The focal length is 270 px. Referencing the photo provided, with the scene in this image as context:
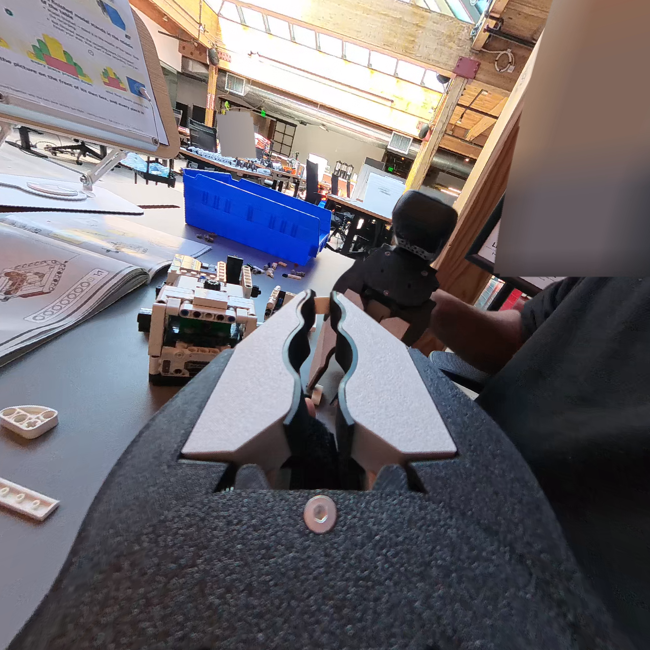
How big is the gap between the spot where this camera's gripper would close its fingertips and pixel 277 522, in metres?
0.116

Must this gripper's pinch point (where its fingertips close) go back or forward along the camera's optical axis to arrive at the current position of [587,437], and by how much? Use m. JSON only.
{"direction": "forward", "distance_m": 0.055}

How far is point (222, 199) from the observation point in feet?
1.742

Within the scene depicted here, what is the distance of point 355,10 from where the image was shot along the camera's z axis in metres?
3.979

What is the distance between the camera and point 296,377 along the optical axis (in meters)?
0.084

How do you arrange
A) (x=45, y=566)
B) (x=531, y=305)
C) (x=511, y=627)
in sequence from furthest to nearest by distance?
1. (x=531, y=305)
2. (x=45, y=566)
3. (x=511, y=627)

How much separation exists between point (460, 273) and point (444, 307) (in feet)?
1.886

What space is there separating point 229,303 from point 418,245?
166 millimetres

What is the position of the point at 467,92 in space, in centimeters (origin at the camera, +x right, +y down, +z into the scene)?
(257.2, -420.5, 492.6)

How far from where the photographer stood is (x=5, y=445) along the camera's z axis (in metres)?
0.146

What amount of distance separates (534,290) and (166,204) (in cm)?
86.5

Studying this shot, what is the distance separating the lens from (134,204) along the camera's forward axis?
55.5 cm

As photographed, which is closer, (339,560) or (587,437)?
(339,560)

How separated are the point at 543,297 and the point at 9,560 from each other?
518 millimetres

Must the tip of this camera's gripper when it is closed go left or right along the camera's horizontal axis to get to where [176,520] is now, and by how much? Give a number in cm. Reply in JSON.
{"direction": "left", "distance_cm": 2.7}

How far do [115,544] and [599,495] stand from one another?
27.5cm

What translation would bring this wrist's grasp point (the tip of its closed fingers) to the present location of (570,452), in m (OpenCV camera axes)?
(0.192, 0.114, 0.060)

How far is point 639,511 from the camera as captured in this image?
16.6cm

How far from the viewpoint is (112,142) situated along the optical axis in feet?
1.405

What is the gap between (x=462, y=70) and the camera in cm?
399.1

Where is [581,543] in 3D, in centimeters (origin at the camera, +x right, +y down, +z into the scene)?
(16.8, 14.4, 17.9)

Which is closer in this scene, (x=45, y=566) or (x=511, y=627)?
(x=511, y=627)

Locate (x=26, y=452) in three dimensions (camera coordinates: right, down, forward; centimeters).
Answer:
(-16.0, 6.8, 14.7)

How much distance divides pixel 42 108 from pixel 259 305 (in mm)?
365

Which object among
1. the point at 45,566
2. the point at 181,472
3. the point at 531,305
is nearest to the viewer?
the point at 181,472

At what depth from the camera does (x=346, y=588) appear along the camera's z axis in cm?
4.1

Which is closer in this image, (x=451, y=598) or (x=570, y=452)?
(x=451, y=598)
